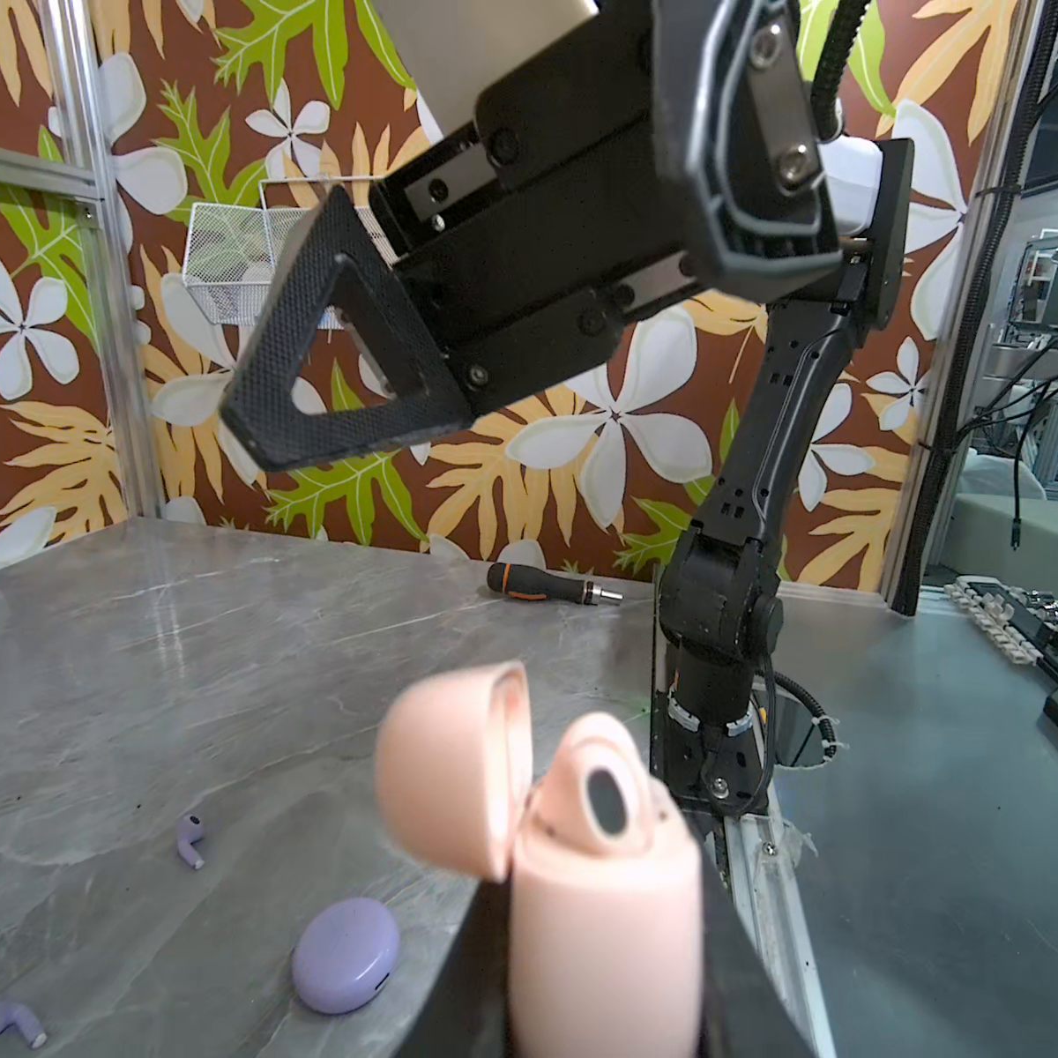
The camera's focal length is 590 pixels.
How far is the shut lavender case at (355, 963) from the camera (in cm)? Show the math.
Real span ≈ 4.8 cm
Edge pixels: (304, 929), (384, 982)
Span in the image = sqrt((384 - 304)^2 + (982 - 929)^2) = 96 px
Distance from the camera = focal length * real span / span in the image = 590 * 4.8 / 96 = 29.5 cm
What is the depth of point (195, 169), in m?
0.719
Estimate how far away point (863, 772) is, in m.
0.463
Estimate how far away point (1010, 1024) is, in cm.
30.2
